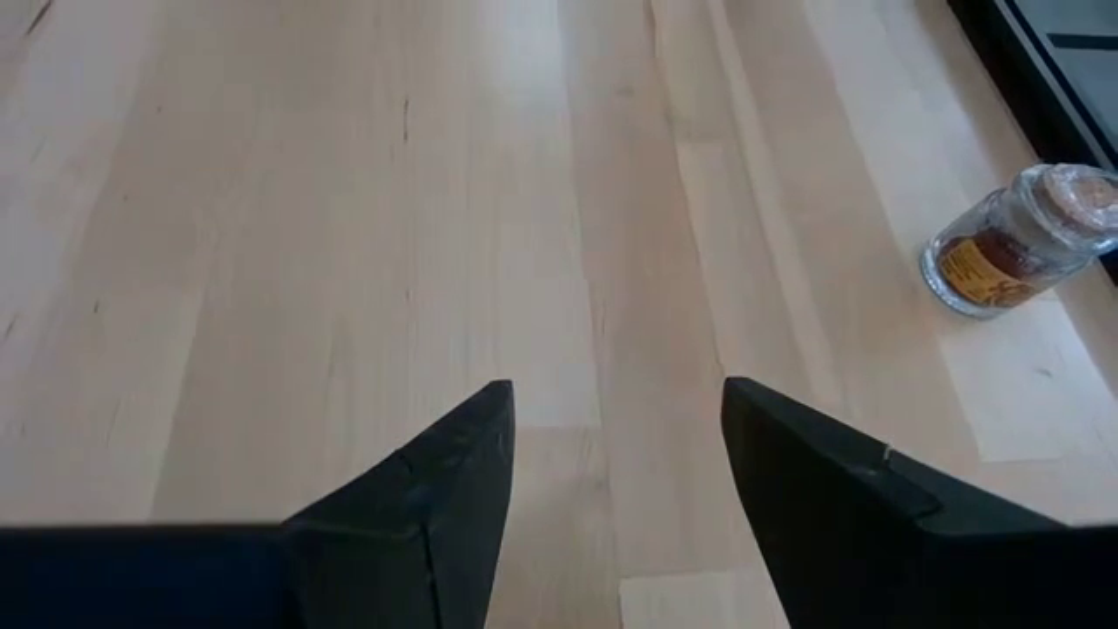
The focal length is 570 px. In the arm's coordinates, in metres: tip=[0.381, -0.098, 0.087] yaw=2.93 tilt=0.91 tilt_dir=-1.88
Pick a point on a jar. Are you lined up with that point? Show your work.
Jar: at (1038, 228)
Going straight down, the gripper lands at: (557, 509)
Error right in the image ≈ 0.169 m
Error up in the image ≈ 0.091 m
Image right, in the arm's axes = (cos(yaw), sin(yaw)) = (cos(2.93), sin(2.93)) = (-0.978, 0.210)
Image up, in the arm's axes = (-sin(yaw), cos(yaw)) = (-0.210, -0.978)
Move = error right × image right + error up × image up = 0.169 × (-0.978, 0.210) + 0.091 × (-0.210, -0.978) = (-0.184, -0.054) m
Target = tip + move = (0.381, -0.098) + (-0.184, -0.054) = (0.197, -0.152) m
Distance to move = √((-0.184)² + (-0.054)²) = 0.192 m
Lined up (within 0.02 m)? 0.192 ≥ 0.02, so no
